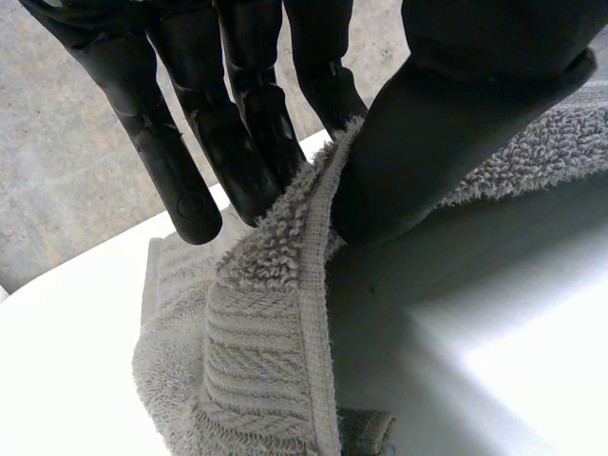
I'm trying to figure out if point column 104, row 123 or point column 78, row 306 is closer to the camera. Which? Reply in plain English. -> Should be point column 78, row 306.
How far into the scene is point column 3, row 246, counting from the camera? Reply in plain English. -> Roughly 58.8 cm.
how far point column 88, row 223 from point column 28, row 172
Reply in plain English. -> Around 11.3 cm.
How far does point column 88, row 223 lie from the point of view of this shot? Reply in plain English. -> The depth is 61.8 cm.
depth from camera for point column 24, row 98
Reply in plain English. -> Around 54.6 cm.
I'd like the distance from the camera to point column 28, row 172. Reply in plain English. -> 57.3 cm or so.
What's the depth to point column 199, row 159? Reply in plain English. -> Roughly 66.0 cm from the viewpoint.
